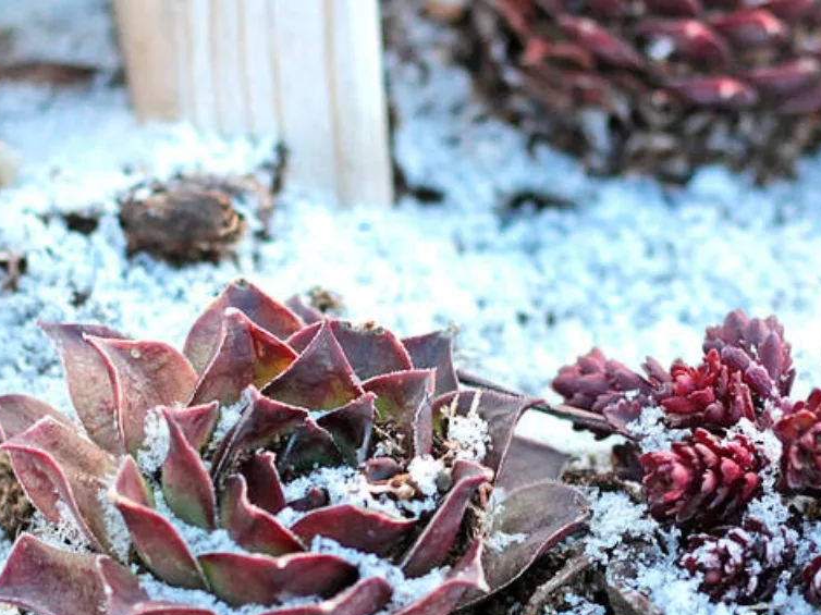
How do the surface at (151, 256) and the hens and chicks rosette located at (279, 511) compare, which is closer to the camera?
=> The hens and chicks rosette located at (279, 511)
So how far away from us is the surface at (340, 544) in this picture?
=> Around 30.8 centimetres
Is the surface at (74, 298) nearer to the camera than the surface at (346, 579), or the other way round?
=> The surface at (346, 579)
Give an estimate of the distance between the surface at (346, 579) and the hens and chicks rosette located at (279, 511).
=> Around 1.7 centimetres
